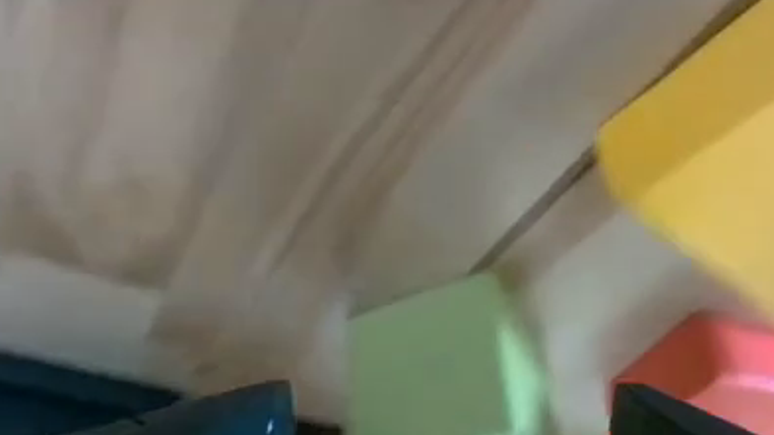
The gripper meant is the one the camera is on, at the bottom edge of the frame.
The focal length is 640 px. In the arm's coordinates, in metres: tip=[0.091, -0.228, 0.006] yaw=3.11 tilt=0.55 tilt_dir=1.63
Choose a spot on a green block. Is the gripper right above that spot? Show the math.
Green block: pixel (451, 400)
Going straight down, the gripper lands at: (457, 415)
Offset right in the image ≈ -0.001 m
Offset up in the image ≈ 0.005 m
Image right, in the arm's axes = (cos(yaw), sin(yaw)) = (cos(3.11), sin(3.11)) = (-1.000, 0.032)
Image up, in the arm's axes = (-sin(yaw), cos(yaw)) = (-0.032, -1.000)
Move = offset right × image right + offset up × image up = -0.001 × (-1.000, 0.032) + 0.005 × (-0.032, -1.000) = (0.001, -0.005) m
Goal = tip + move = (0.091, -0.228) + (0.001, -0.005) = (0.092, -0.233) m
Length of the move = √(0.001² + (-0.005)²) = 0.005 m
Lined up (within 0.02 m)? 0.005 < 0.02, so yes
